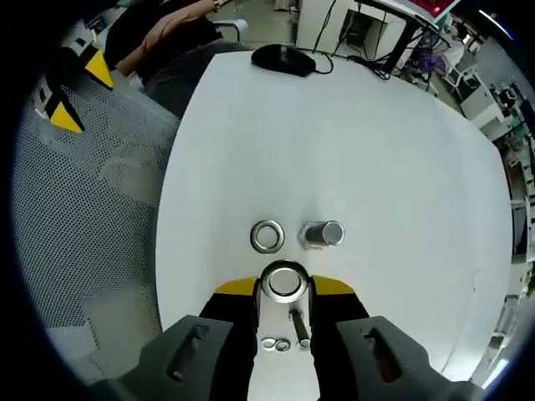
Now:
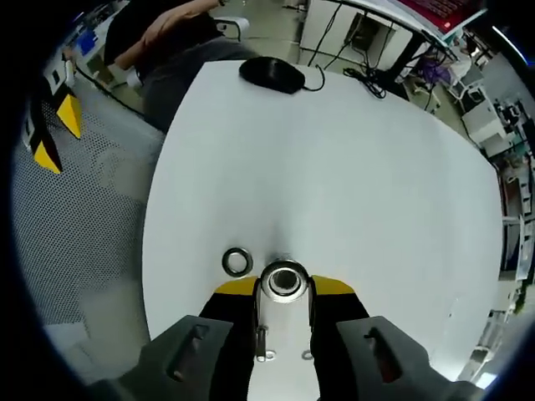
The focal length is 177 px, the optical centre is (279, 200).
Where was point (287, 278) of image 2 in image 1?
moved
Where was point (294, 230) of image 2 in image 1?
[322, 200]
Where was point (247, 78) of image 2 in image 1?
[259, 65]
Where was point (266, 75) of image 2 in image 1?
[278, 60]
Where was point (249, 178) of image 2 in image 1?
[272, 151]
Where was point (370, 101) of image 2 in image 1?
[376, 84]
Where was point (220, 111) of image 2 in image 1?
[235, 94]
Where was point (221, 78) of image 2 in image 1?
[233, 66]
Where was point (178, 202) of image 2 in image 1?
[197, 180]
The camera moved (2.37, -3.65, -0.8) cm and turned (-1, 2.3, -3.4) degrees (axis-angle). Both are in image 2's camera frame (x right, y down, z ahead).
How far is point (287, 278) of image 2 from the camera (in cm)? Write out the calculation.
In image 1: it moved, so can't triangulate
Depth by eye ≈ 12.3 cm
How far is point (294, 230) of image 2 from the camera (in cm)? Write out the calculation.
In image 1: (322, 200)
Lens distortion: small
Without the rotation = (322, 200) rotated by (1, -2.3, 3.4) degrees = (315, 199)
Parallax in y = 199 − 230 = -31 px
Pixels from centre = 199 − 200 = -1 px
Depth = (focal length × move down − pixels from centre × move ahead) / parallax = (177 × (-3.65) − (-1) × (-0.8)) / (-31) = (-646.05 − 0.8) / (-31) = -646.85 / (-31) = 20.9 cm
